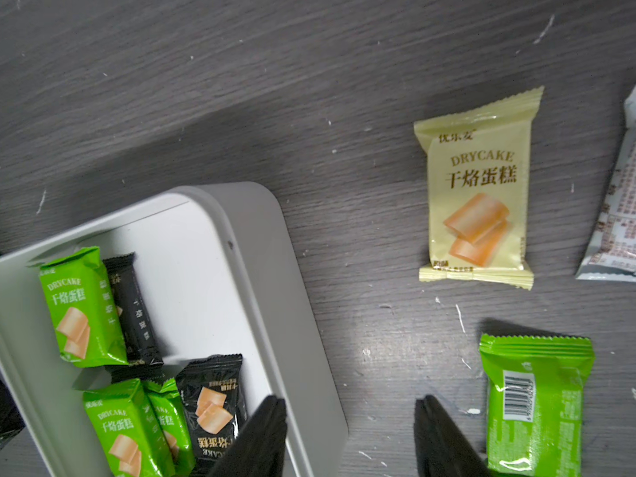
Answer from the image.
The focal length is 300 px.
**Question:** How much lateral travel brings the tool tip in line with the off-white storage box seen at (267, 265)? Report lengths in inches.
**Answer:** Looks like 1.9 inches to the left.

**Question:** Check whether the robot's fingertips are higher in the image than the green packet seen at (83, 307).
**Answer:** No.

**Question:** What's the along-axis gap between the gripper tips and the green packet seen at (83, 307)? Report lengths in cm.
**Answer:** Roughly 8.8 centimeters.

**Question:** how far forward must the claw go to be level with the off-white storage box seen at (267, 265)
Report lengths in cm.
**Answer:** Still 6.7 centimeters.

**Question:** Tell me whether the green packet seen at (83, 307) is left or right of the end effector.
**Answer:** Left, no doubt.

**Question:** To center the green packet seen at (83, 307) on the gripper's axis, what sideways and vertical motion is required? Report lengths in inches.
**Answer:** Go 7.0 inches to the left and 1.3 inches down.

